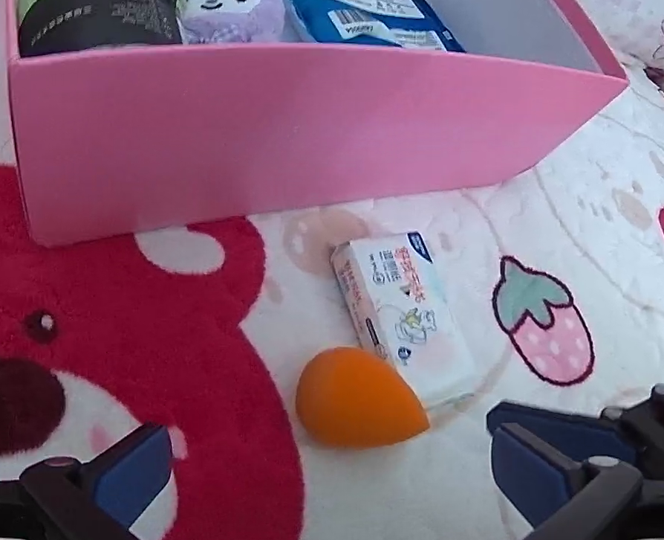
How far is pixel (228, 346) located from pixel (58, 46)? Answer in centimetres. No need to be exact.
14cm or so.

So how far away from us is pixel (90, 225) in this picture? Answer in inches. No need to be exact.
8in from the camera.

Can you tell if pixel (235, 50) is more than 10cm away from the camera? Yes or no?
yes

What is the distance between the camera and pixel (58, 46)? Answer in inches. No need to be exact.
Its depth is about 7in.

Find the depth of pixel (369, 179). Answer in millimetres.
267mm, roughly.

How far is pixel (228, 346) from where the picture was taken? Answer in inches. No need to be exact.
Approximately 9in.

